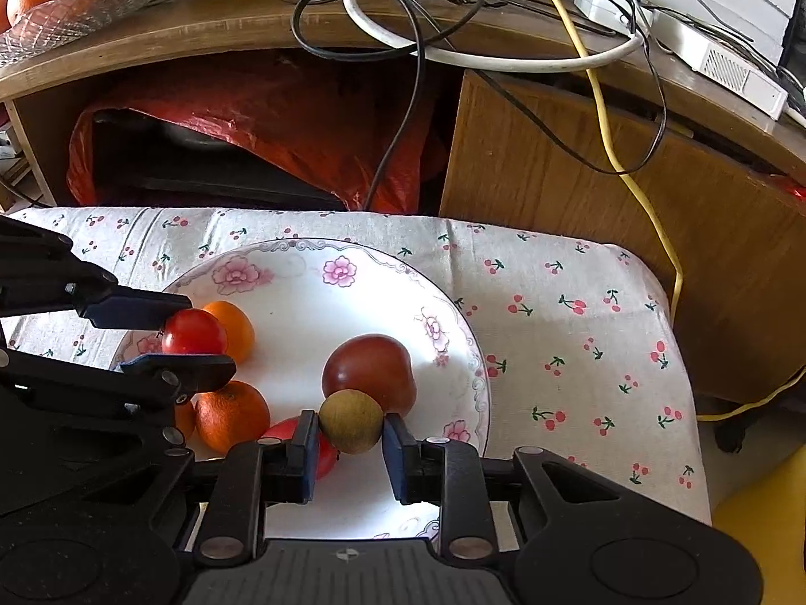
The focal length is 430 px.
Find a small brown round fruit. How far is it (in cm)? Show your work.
Pixel: (350, 420)
Edges: (344, 453), (355, 390)
Size in pixels = √((355 - 344)² + (453 - 390)²) = 64 px
Actual size ≈ 2.2 cm
Depth = focal length × actual size / size in pixels = 430 × 2.2 / 64 = 14.8 cm
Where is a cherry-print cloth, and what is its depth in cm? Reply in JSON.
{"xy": [565, 317], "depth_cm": 22.5}
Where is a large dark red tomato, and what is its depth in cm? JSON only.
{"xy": [370, 374], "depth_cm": 16.7}
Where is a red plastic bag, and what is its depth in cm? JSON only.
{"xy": [261, 116], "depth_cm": 30.0}
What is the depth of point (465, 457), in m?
0.093
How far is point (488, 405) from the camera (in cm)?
16.5
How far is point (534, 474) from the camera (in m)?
0.076
